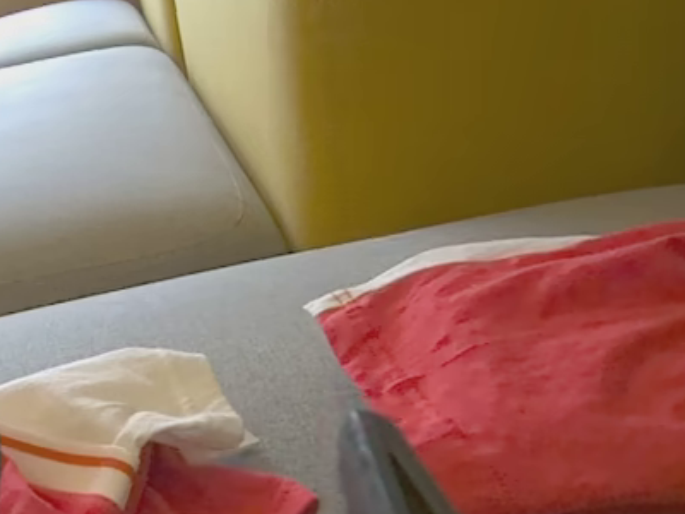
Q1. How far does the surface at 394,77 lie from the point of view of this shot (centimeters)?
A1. Looks like 65.8 cm.

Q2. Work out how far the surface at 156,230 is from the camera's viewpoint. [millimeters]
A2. I'd estimate 715 mm.

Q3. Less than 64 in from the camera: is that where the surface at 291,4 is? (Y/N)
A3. Y.

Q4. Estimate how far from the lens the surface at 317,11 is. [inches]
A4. About 25.6 in from the camera.

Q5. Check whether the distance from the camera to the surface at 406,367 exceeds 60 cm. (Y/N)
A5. N.

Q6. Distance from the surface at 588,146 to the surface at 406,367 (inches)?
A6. Around 17.3 in.

